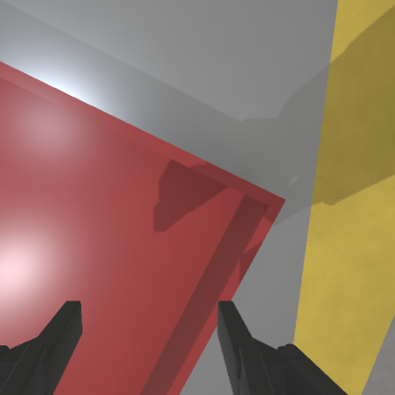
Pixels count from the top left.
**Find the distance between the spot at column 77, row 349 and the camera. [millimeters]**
That's 218 millimeters.

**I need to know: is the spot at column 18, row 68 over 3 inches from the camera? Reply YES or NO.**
YES

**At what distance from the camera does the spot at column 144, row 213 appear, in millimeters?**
207 millimeters.

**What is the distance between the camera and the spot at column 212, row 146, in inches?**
Roughly 8.2 inches from the viewpoint.

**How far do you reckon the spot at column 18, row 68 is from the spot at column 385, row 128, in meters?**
Around 0.258 meters, point to point.

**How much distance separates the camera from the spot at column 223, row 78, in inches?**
Estimated at 8.0 inches.

